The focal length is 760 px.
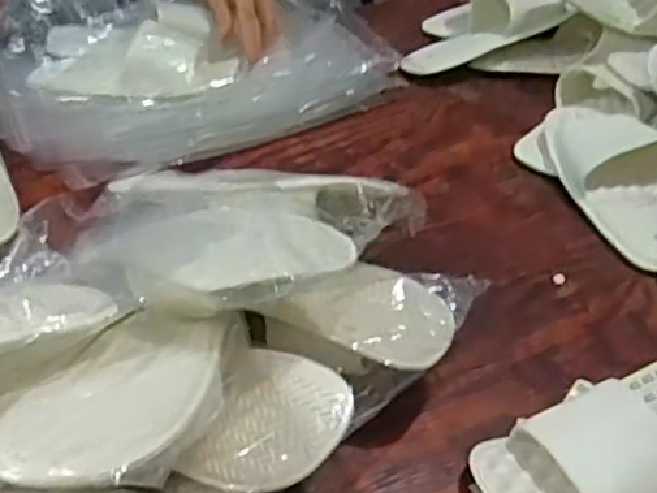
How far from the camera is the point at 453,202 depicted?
2.530 ft

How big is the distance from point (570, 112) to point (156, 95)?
43.9 cm

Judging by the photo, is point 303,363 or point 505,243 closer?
point 303,363

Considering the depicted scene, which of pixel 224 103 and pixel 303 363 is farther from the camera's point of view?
pixel 224 103

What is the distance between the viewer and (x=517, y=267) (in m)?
0.698

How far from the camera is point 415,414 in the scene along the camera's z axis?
55.2cm

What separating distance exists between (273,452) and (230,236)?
14.3 centimetres

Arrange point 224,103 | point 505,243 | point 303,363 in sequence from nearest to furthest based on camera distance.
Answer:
point 303,363, point 505,243, point 224,103

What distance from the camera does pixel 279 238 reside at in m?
0.490

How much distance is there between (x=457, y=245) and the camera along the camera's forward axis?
28.11 inches

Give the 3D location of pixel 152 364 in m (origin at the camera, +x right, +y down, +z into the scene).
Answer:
(-0.105, 0.071, 0.443)

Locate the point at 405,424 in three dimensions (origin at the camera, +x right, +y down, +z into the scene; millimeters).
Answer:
(54, 129, 544)

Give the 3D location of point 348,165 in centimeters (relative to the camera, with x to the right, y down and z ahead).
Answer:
(1.7, -7.9, 80.4)

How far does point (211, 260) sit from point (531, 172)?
0.443 meters

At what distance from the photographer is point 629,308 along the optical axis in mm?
651

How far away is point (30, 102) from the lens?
0.800 metres

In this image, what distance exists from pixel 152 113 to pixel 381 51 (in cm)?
26.5

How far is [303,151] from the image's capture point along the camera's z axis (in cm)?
82.4

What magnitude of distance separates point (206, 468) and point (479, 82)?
663mm

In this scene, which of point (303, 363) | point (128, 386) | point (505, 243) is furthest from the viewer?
point (505, 243)

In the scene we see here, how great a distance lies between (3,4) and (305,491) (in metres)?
0.713

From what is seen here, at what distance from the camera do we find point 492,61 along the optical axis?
97.1 centimetres
